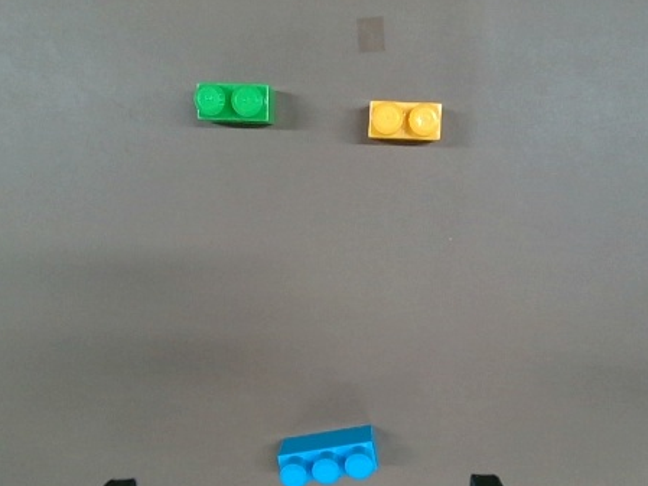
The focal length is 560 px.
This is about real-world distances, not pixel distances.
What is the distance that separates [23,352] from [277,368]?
264 millimetres

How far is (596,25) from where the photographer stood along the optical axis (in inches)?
19.71

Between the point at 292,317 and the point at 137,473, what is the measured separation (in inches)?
9.56

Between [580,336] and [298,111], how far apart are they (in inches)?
13.79

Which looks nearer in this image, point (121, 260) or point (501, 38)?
point (501, 38)

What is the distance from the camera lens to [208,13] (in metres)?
0.522

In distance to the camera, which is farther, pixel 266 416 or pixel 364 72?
pixel 266 416

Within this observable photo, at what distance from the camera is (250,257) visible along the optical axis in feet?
1.802

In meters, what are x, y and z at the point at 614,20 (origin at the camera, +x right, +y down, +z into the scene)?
(0.259, -0.198, 0.499)

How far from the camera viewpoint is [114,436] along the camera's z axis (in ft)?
1.917

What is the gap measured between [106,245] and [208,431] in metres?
0.217

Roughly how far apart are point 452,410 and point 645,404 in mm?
195

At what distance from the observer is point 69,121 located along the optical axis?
543mm

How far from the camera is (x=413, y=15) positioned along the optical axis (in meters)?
0.510

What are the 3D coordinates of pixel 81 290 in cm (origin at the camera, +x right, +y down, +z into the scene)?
(-24.3, 4.8, 56.5)

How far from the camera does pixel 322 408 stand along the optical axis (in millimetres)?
566

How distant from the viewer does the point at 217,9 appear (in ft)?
1.712

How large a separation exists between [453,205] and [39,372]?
454 mm

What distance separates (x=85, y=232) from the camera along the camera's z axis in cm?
55.7

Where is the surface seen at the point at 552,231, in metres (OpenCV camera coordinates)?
(0.217, -0.011, 0.527)
